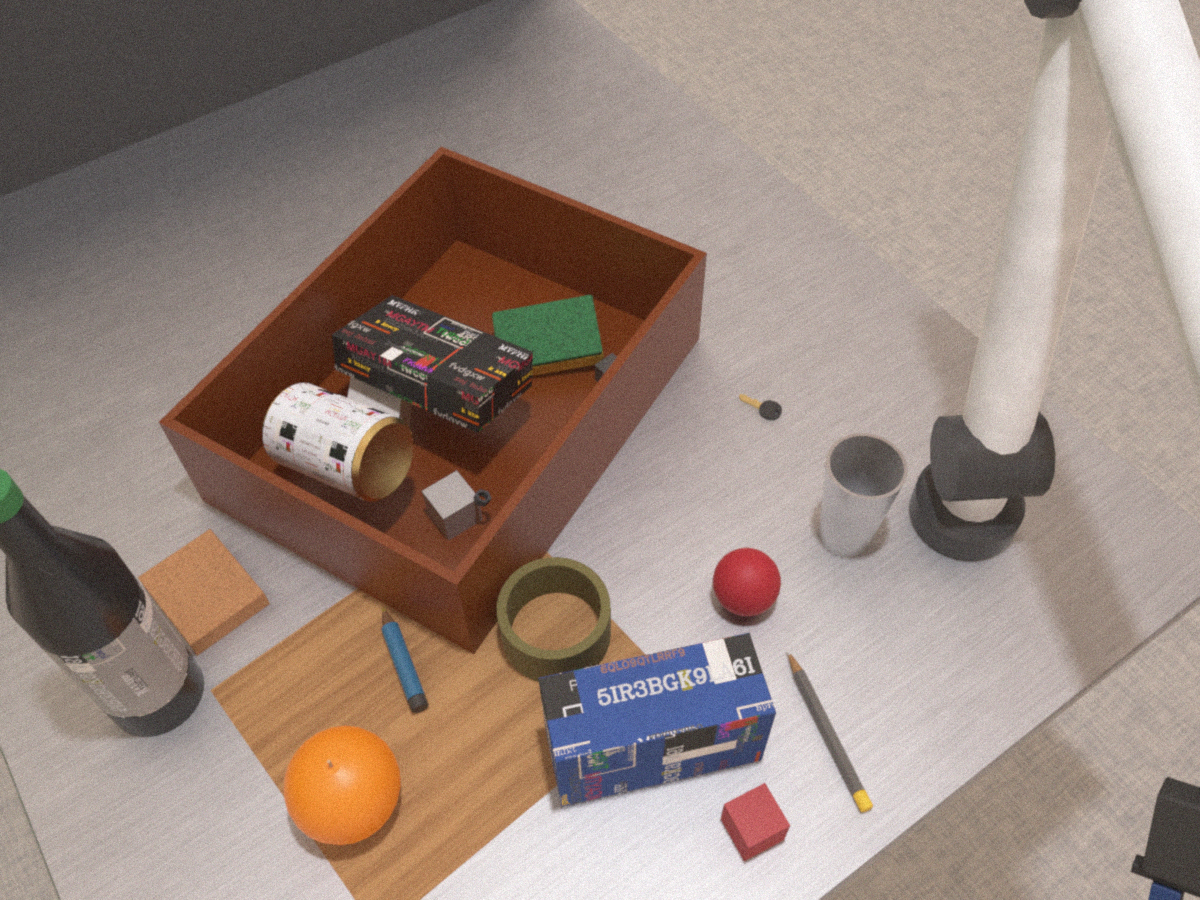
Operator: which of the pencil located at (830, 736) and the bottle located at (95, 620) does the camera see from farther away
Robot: pencil
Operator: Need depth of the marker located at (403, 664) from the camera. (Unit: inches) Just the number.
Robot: 35.2
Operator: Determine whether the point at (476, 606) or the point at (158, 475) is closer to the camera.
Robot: point at (476, 606)
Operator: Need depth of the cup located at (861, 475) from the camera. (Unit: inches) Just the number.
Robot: 37.2
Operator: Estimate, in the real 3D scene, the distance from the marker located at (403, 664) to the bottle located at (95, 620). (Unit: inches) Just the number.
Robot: 9.7
